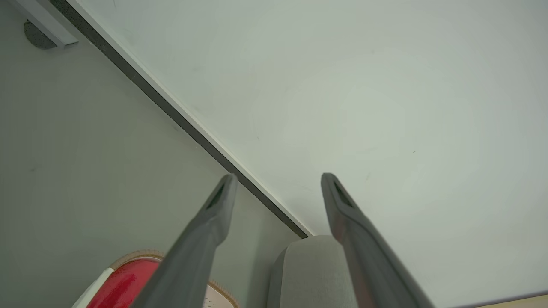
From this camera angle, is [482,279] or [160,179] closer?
[160,179]

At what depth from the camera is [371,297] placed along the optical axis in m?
0.056

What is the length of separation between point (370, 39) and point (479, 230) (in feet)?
3.167

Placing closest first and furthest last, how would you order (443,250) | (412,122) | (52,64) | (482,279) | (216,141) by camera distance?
(52,64) → (412,122) → (216,141) → (443,250) → (482,279)

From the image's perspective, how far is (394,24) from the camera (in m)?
0.487

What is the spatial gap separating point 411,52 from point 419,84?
0.091 m

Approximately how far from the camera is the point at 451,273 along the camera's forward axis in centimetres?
110.1

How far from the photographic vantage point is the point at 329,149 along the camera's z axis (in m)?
0.720

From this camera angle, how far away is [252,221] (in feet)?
2.672

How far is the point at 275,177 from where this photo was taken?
2.712 feet

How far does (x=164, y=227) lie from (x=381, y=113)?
687mm

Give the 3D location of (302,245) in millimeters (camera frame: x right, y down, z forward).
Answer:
(93, 273, 682)

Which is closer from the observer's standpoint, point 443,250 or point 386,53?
point 386,53

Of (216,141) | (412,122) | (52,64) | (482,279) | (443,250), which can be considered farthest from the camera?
(482,279)

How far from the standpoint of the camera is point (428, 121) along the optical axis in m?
0.619

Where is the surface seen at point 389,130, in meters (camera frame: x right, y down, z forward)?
(0.363, -0.101, 0.651)

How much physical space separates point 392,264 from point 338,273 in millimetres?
581

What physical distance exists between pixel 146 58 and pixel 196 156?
1.085 feet

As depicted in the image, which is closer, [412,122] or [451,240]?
[412,122]

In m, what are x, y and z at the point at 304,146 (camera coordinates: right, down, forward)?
(0.106, -0.058, 0.723)

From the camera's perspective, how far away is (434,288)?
1225mm

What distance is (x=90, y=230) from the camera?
0.402 meters

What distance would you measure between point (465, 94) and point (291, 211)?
0.718 meters
